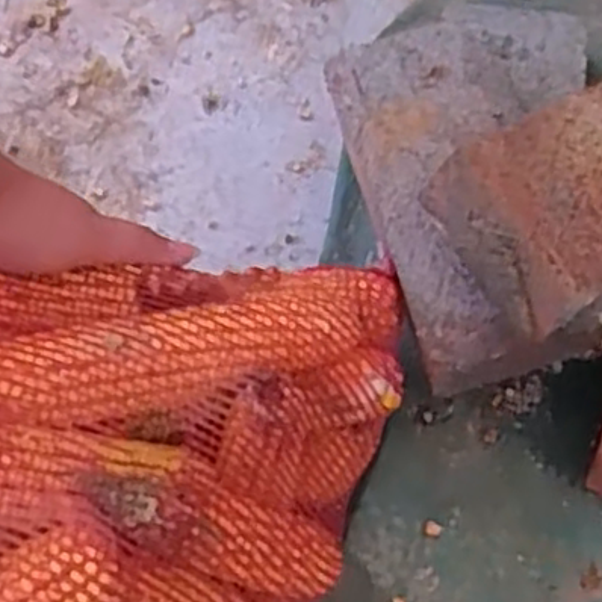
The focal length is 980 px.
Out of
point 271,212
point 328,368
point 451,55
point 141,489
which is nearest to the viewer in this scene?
point 141,489

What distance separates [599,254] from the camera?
0.506m

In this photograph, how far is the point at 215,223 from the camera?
2.760ft

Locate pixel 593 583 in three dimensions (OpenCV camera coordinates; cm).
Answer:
(18.8, 18.2, 60.2)

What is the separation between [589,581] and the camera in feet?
1.976

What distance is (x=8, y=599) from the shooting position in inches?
18.01

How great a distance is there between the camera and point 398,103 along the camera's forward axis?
63.3 cm

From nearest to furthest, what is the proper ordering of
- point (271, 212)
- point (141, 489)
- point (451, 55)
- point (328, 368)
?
point (141, 489)
point (328, 368)
point (451, 55)
point (271, 212)

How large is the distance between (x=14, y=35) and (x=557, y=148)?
583 millimetres

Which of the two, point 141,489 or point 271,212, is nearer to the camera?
point 141,489

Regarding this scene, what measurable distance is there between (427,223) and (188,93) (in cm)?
36.9

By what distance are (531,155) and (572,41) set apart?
19.9cm

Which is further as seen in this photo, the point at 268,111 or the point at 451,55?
the point at 268,111

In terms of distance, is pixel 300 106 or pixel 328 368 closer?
pixel 328 368

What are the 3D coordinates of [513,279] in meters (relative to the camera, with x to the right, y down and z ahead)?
(0.112, -0.012, 0.508)

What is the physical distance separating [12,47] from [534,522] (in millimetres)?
631

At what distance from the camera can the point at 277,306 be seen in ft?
1.815

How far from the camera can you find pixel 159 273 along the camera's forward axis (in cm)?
57.4

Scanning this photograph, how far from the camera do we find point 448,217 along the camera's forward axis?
530 millimetres

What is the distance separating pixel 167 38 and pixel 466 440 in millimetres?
484

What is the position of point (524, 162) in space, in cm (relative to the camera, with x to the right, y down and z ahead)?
(12.1, -7.5, 52.2)

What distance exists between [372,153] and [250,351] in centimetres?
16.3

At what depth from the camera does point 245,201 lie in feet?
2.756
